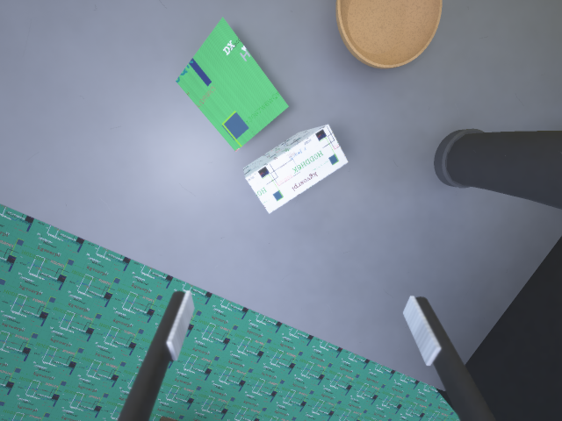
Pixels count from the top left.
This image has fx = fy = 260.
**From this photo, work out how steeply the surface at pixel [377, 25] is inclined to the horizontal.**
About 0 degrees.

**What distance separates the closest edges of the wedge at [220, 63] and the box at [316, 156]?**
About 24mm.

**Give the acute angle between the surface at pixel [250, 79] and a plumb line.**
About 57 degrees.

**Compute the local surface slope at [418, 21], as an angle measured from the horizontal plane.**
About 44 degrees.

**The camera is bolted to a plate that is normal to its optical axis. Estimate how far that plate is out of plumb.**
About 74 degrees.

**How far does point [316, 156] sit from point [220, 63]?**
About 167mm.

